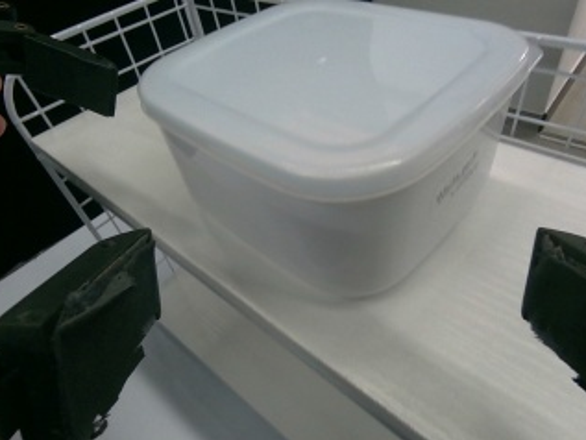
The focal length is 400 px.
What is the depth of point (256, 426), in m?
0.32
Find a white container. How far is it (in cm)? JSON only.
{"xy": [324, 108], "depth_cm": 13.2}
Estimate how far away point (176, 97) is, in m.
0.15
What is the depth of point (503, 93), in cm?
13.1
